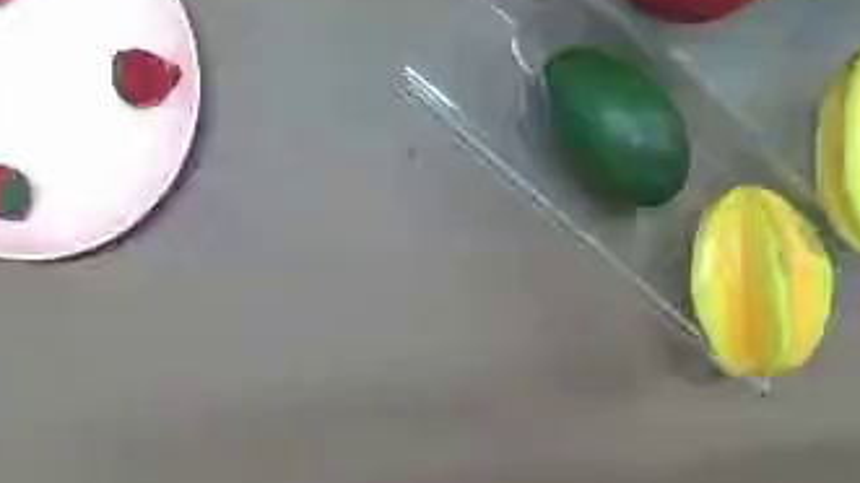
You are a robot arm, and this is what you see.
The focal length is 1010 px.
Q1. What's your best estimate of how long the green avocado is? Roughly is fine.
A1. 0.09 metres

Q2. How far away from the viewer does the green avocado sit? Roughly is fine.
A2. 0.51 metres

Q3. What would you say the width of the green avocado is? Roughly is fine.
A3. 0.06 metres

